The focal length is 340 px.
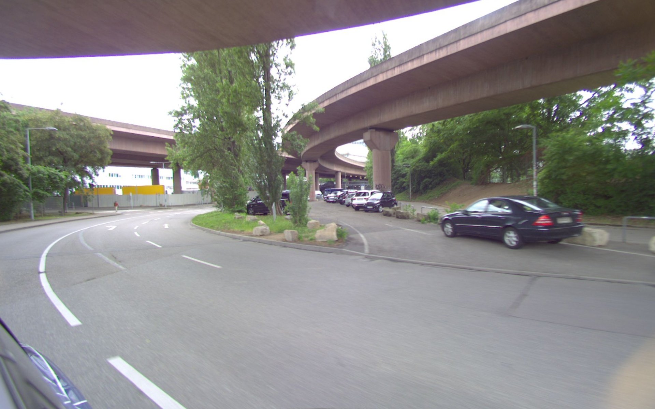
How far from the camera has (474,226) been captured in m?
10.9

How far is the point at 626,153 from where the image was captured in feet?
43.9

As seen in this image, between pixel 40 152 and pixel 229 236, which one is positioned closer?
pixel 229 236

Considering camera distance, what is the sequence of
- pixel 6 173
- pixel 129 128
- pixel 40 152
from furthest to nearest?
pixel 129 128
pixel 40 152
pixel 6 173

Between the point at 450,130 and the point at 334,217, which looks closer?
the point at 334,217

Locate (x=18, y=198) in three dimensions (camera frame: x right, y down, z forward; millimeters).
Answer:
(-25607, -423, 28654)

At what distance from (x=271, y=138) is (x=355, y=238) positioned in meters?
10.7

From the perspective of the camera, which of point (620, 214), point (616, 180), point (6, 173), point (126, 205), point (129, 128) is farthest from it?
point (126, 205)

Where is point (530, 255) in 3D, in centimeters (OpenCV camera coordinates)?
(521, 126, 850)

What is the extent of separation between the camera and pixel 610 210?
14495 mm

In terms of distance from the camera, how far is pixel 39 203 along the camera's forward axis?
103 feet

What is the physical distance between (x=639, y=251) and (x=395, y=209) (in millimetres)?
16736

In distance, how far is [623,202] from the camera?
45.4 feet

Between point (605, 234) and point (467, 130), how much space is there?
2892cm

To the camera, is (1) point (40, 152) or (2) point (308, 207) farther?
(1) point (40, 152)

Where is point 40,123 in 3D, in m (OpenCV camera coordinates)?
(-30.61, -8.47, 36.99)

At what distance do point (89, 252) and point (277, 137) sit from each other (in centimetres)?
1242

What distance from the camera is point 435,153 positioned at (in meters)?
46.1

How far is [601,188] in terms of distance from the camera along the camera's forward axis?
609 inches

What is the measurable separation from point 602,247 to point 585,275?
10.6 feet

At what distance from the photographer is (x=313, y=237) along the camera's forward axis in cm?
1358

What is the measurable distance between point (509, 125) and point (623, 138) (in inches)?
760

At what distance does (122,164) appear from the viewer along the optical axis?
79.6m
